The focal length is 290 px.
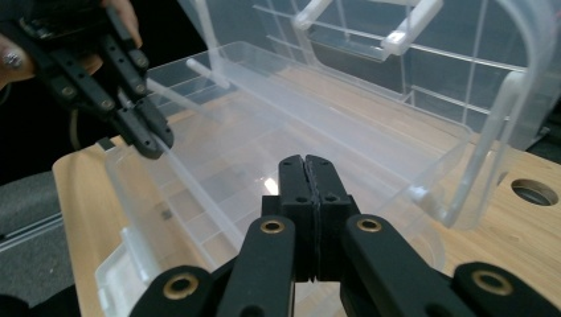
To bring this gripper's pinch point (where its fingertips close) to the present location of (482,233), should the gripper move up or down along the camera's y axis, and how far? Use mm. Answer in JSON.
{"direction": "down", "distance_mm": 78}

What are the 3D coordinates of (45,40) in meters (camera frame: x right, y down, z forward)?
(-0.145, -0.074, 0.176)

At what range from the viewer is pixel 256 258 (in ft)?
0.199

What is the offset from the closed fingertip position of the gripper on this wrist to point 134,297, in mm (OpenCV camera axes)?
(-125, 103, 116)

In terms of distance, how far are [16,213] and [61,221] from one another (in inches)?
10.08

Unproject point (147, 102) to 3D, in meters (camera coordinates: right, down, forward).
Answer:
(-0.102, -0.044, 0.222)

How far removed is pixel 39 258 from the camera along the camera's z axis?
1097 millimetres

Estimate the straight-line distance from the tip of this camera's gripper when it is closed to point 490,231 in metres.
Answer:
0.335

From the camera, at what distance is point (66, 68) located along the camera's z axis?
18.1 cm

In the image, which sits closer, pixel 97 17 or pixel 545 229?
pixel 97 17

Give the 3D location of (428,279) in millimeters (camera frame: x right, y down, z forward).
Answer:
(28, 22, 53)

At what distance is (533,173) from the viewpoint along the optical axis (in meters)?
0.403

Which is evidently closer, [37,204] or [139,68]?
[139,68]

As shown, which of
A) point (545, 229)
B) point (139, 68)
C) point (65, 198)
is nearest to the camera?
point (139, 68)

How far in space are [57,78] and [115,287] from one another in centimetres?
17.2

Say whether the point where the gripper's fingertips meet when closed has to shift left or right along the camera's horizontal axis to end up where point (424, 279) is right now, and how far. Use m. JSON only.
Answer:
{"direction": "right", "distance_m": 0.018}

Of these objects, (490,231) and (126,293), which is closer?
(126,293)

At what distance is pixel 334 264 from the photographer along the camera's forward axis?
0.081 metres

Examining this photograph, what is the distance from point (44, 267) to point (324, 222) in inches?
54.47

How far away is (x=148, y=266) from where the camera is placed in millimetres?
215

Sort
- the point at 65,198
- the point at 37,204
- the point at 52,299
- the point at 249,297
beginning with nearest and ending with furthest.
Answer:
the point at 249,297 < the point at 52,299 < the point at 65,198 < the point at 37,204

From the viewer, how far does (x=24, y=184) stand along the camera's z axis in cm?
145.4

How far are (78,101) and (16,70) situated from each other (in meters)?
0.036

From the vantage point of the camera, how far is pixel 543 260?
30.3cm

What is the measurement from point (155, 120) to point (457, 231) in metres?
0.347

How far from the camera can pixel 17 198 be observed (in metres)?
1.368

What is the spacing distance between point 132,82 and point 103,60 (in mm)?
26
